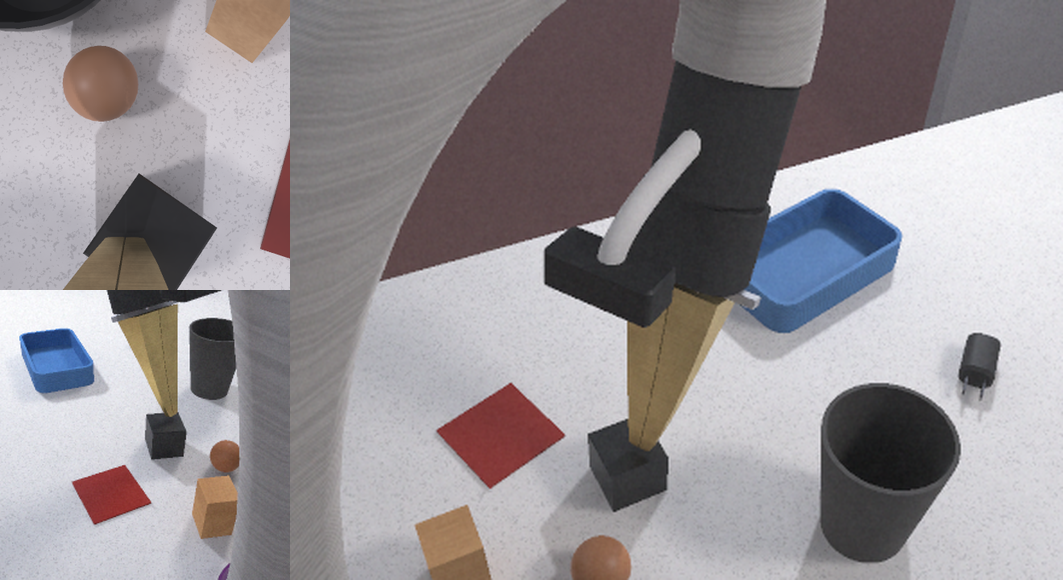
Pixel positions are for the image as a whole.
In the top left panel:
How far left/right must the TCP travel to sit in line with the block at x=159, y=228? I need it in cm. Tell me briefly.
I'd say 1.3 centimetres right.
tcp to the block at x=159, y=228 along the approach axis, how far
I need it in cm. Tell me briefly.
0.7 centimetres.
